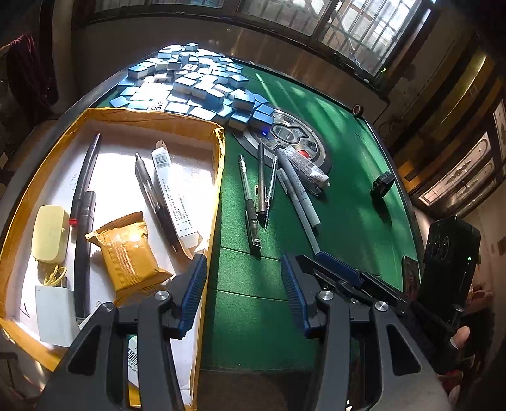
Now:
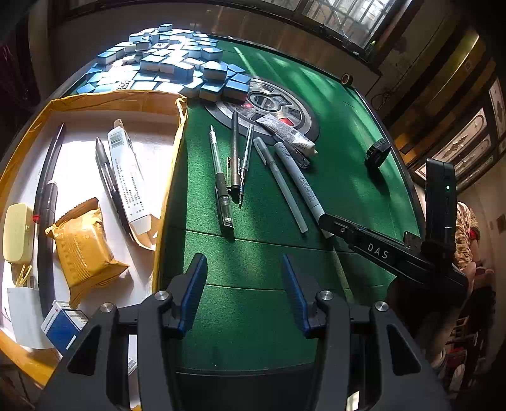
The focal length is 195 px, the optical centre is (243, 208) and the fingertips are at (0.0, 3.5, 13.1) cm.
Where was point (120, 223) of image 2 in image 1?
[164, 237]
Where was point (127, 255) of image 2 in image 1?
[169, 265]
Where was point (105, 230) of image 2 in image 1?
[149, 242]
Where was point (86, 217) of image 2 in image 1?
[132, 228]
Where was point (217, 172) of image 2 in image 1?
[247, 198]
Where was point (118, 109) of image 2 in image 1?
[154, 128]
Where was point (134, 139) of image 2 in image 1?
[172, 161]
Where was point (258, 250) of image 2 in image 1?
[279, 267]
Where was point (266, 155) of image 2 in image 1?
[287, 185]
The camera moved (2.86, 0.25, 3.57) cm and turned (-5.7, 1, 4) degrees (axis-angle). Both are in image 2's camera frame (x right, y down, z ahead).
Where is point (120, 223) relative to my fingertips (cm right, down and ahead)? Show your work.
Match in image 1: (164, 237)
Lens distortion: too large to triangulate
Depth ≈ 15.6 cm
Right of the camera ≈ -11.4 cm
Down from the camera ≈ 1.5 cm
From the fingertips = (right, down, depth) - fingertips = (-11.4, 1.5, 15.6) - (0.0, 3.5, 13.1) = (-11.4, -2.0, 2.5) cm
Between the fingers? no
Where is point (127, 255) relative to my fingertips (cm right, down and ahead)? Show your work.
Match in image 1: (169, 265)
Lens distortion: too large to triangulate
Depth ≈ 14.6 cm
Right of the camera ≈ -10.1 cm
Down from the camera ≈ 4.2 cm
From the fingertips = (right, down, depth) - fingertips = (-10.1, 4.2, 14.6) - (0.0, 3.5, 13.1) = (-10.1, 0.7, 1.5) cm
Between the fingers? no
